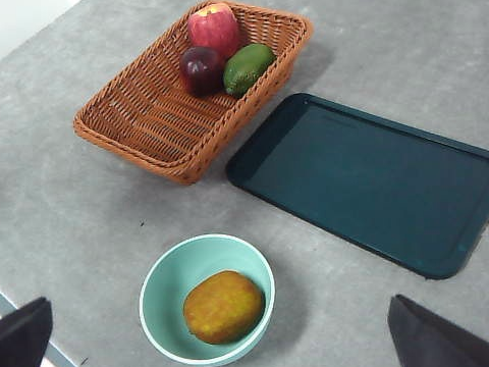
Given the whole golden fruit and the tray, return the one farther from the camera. the tray
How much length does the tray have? 0.269 metres
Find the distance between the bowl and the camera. 0.413 metres
